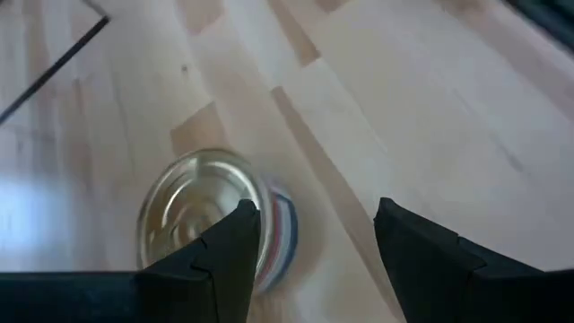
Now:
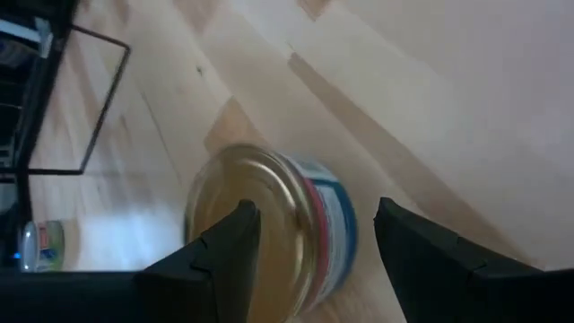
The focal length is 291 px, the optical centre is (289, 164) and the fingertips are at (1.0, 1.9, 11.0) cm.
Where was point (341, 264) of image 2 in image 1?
[279, 267]
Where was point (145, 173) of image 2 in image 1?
[90, 146]
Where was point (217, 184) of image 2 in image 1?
[187, 178]
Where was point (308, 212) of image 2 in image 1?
[269, 220]
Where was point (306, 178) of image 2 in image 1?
[272, 191]
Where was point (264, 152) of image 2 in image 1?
[244, 162]
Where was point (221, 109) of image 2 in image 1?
[197, 110]
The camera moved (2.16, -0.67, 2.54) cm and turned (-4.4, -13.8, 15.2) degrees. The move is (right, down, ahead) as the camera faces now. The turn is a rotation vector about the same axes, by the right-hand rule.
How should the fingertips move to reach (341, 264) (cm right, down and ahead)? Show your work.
In image 1: (279, 267)
Lens distortion: small
Without the rotation = (279, 267) rotated by (4.4, 13.8, -15.2) degrees = (374, 235)
Parallax in x = 374 - 341 = 33 px
Pixels from centre = 374 - 289 = 85 px
Depth = (focal length * move right - pixels from centre * move ahead) / parallax = (291 * 2.16 - 85 * 2.54) / 33 = (628.56 - 215.9) / 33 = 412.66 / 33 = 12.5 cm
Right of the camera = (x - centre x) * depth / focal length = (341 - 289) * 12.5 / 291 = 2.2 cm
Down from the camera = (y - centre y) * depth / focal length = (264 - 164) * 12.5 / 291 = 4.3 cm
Offset = (right, down, depth) - fingertips = (2.2, 4.3, 12.5) - (1.0, 1.9, 11.0) = (1.2, 2.4, 1.5) cm
Between the fingers? no
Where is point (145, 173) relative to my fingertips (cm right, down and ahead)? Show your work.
In image 1: (90, 146)
Lens distortion: small
Without the rotation = (90, 146) rotated by (4.4, 13.8, -15.2) degrees = (178, 165)
Parallax in x = 178 - 145 = 33 px
Pixels from centre = 178 - 289 = -111 px
Depth = (focal length * move right - pixels from centre * move ahead) / parallax = (291 * 2.16 - (-111) * 2.54) / 33 = (628.56 - (-281.94)) / 33 = 910.5 / 33 = 27.6 cm
Right of the camera = (x - centre x) * depth / focal length = (145 - 289) * 27.6 / 291 = -13.7 cm
Down from the camera = (y - centre y) * depth / focal length = (173 - 164) * 27.6 / 291 = 0.9 cm
Offset = (right, down, depth) - fingertips = (-13.7, 0.9, 27.6) - (1.0, 1.9, 11.0) = (-14.7, -1.0, 16.6) cm
Between the fingers? no
